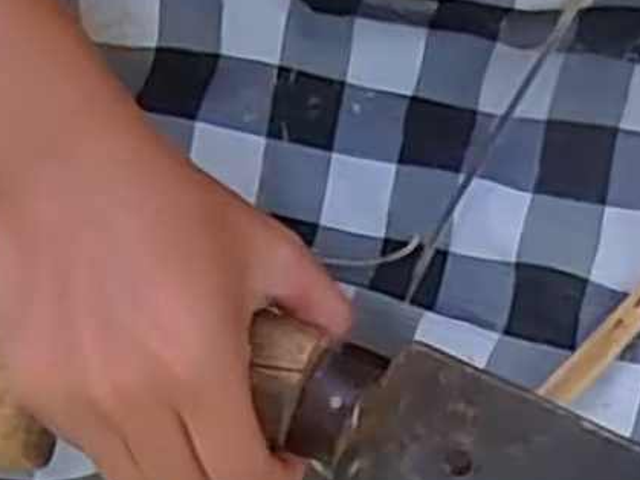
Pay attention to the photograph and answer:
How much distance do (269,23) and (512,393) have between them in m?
0.199

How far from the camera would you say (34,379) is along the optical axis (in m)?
0.339

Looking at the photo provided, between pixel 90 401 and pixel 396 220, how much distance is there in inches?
6.74

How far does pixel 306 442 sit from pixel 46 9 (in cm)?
15.5

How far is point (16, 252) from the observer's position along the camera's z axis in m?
0.352

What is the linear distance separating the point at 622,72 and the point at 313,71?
12.6cm

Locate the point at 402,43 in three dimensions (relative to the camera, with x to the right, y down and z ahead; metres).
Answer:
(0.034, -0.079, 0.479)

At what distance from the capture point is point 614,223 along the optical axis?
16.83 inches

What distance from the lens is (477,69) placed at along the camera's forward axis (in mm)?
475

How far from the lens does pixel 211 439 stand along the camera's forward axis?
0.334 m

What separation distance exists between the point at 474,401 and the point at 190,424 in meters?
0.090

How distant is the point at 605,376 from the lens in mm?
400

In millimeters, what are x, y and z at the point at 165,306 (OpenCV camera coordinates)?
(-44, 19, 331)

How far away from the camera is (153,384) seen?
0.327 metres

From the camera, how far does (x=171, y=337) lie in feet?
1.076

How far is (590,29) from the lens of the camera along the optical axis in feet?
1.496

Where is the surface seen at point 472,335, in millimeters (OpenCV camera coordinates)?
(57, 35, 423)

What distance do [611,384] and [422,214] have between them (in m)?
0.106
